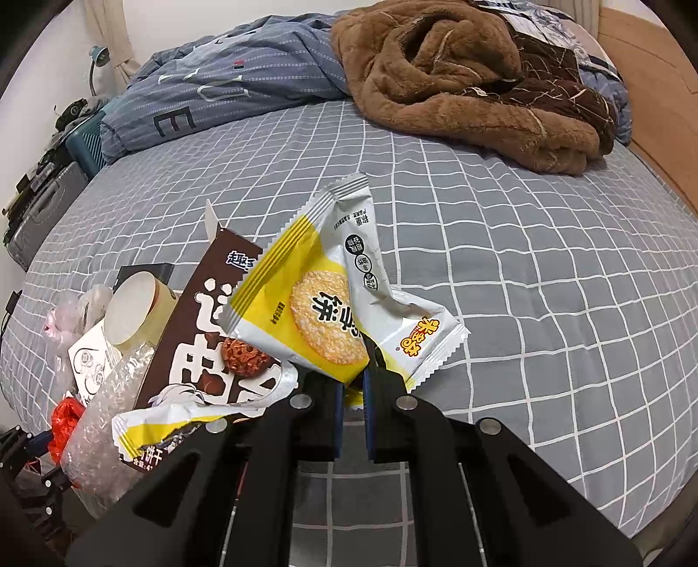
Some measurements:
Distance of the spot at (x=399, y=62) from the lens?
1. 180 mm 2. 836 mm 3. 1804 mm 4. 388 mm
4.
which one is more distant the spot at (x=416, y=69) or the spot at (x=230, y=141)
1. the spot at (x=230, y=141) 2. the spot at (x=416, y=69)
1.
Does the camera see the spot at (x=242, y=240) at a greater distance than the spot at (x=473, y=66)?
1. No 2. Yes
1.
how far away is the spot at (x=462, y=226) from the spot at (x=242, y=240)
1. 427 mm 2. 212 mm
2.
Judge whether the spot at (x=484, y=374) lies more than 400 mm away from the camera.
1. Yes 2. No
2.
